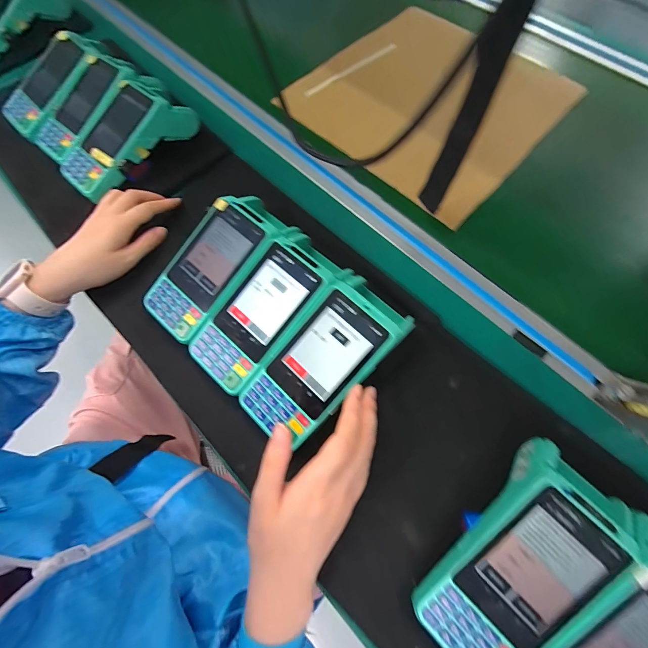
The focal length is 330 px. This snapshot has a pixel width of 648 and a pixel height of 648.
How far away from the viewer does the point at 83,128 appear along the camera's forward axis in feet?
1.41

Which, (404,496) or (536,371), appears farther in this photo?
(536,371)

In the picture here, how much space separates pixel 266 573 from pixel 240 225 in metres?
0.30

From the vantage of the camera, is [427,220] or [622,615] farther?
[427,220]

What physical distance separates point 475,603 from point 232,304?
31.2 centimetres

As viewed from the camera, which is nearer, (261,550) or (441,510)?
(261,550)

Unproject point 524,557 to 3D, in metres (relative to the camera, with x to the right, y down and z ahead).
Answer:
(0.144, 0.167, 0.235)

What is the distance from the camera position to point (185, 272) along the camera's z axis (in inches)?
13.57

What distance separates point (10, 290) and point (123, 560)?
10.93 inches

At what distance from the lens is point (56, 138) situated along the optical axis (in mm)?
445

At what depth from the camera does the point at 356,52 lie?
0.53 meters

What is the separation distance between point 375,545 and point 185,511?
8.25 inches

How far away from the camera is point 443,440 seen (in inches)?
12.20

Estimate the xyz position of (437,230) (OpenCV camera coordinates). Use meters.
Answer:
(0.139, -0.115, 0.401)

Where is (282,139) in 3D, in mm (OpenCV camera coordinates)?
(-61, -272, 483)

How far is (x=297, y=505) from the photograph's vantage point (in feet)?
0.77

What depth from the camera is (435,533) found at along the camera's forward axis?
0.911 feet

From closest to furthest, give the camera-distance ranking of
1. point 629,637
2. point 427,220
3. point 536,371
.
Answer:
point 629,637
point 536,371
point 427,220

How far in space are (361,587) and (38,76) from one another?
0.76 m

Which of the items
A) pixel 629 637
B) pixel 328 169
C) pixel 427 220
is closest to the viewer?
pixel 629 637

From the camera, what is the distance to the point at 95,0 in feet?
2.26

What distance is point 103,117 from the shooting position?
0.43 metres

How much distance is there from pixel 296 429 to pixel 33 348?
293 mm
